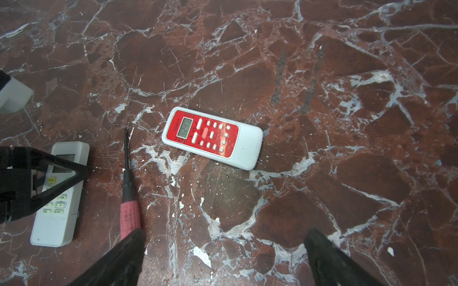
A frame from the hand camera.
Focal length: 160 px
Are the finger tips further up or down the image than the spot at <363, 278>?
up
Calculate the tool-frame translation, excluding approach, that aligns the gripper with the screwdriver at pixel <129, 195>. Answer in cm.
left by 12.1 cm; down by 6.5 cm
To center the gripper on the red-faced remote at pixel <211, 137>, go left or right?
left
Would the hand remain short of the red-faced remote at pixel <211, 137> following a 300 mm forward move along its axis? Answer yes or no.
no
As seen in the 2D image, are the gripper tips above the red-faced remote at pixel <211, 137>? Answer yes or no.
no
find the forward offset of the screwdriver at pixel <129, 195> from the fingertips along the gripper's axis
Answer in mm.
101 mm
